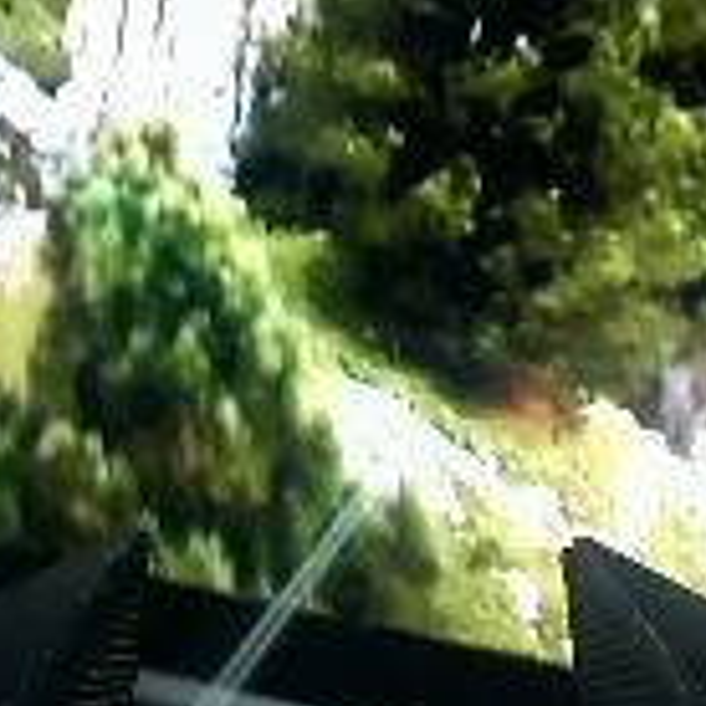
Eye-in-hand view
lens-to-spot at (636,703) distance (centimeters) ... 15.4
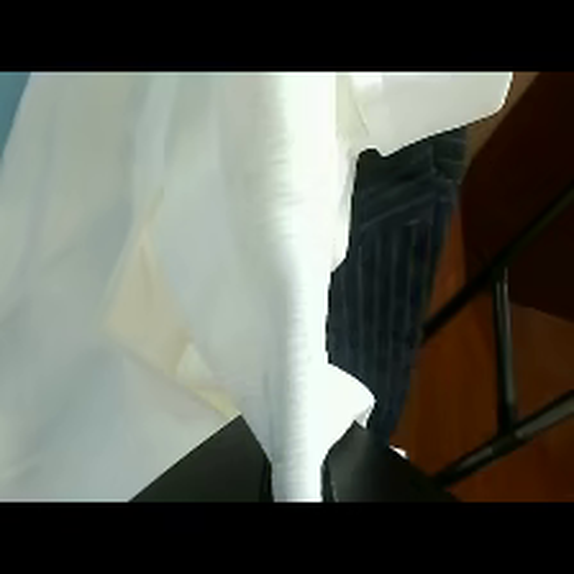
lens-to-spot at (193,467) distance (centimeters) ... 11.9
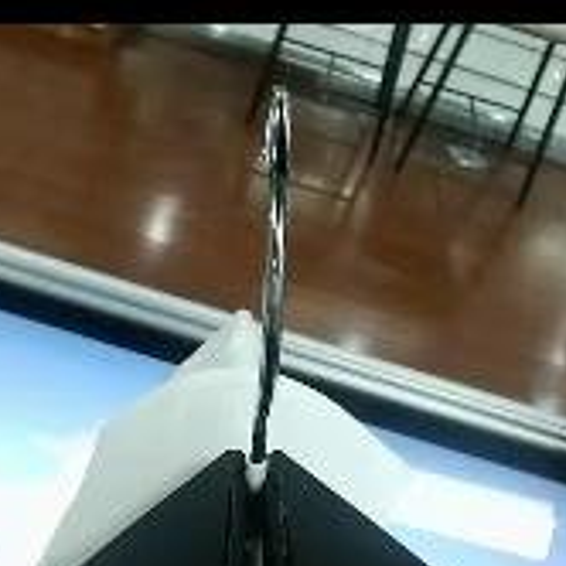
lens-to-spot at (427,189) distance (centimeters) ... 316.4
